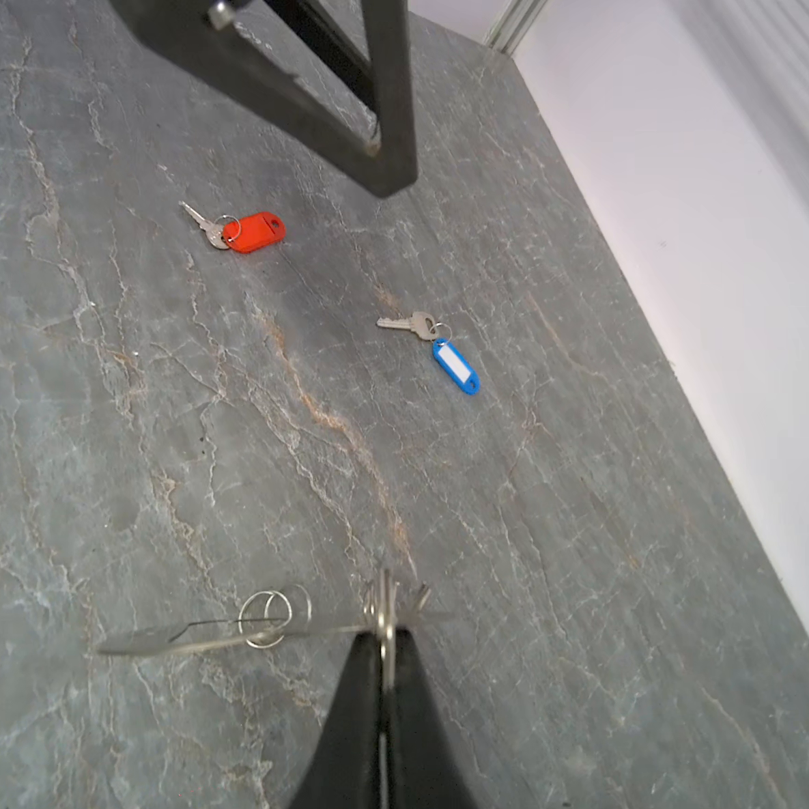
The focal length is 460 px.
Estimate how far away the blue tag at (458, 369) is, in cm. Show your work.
True span ~ 4.8 cm
Opposite edges: (435, 342), (477, 391)
Span in the image = sqrt((477 - 435)**2 + (391 - 342)**2) = 65 px
Depth = focal length * true span / span in the image = 460 * 4.8 / 65 = 34.0 cm
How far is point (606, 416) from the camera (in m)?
0.424
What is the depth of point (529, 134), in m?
0.599
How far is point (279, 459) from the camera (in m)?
0.260
